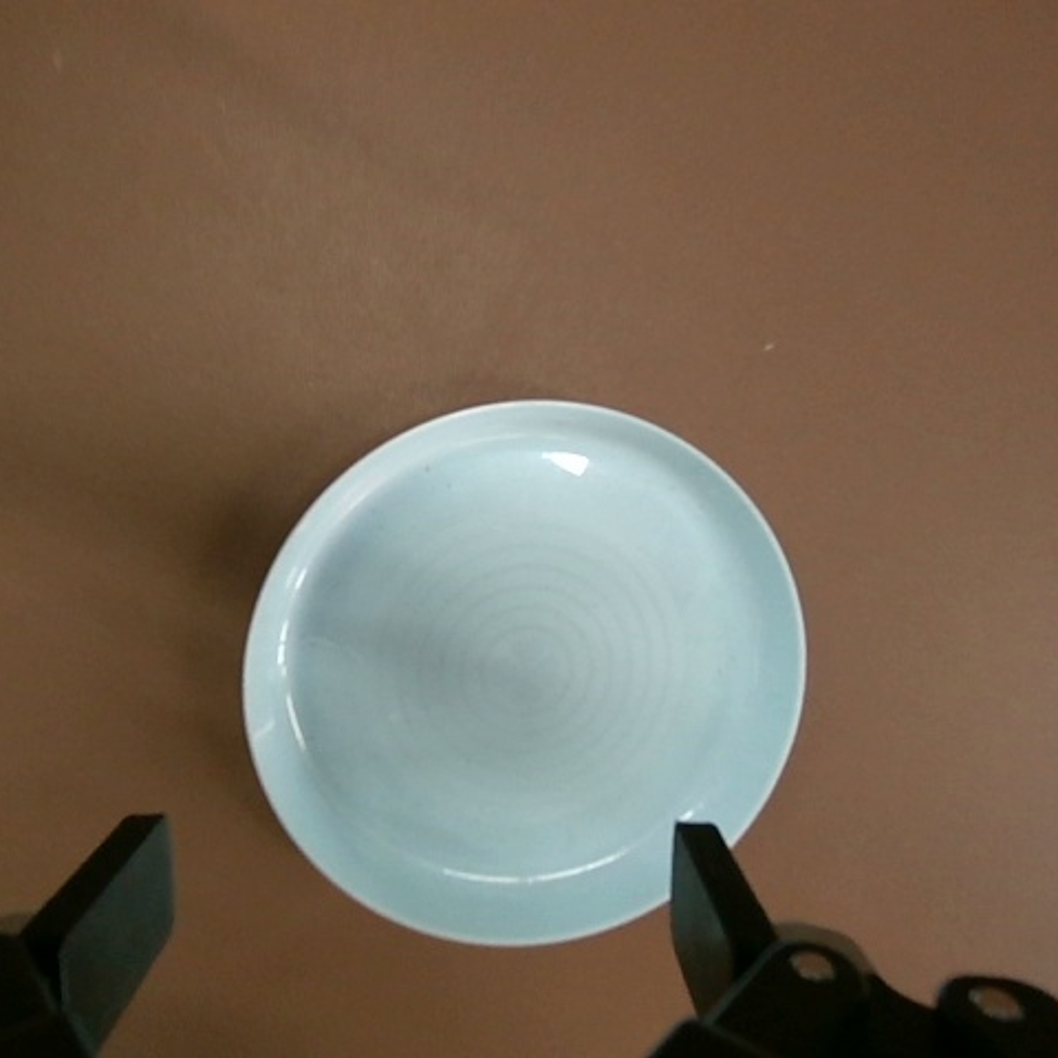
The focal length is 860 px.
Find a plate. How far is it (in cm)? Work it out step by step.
Position in the image: (527, 662)
Edge pixels: (306, 858), (737, 486)
Apparent span = sqrt((737 - 306)^2 + (858 - 486)^2) = 569 px
Real span ≈ 18.5 cm
Distance from the camera = focal length * real span / apparent span = 860 * 18.5 / 569 = 28.0 cm
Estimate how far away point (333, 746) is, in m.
0.283
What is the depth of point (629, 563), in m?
0.286
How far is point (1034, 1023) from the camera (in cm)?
9.2
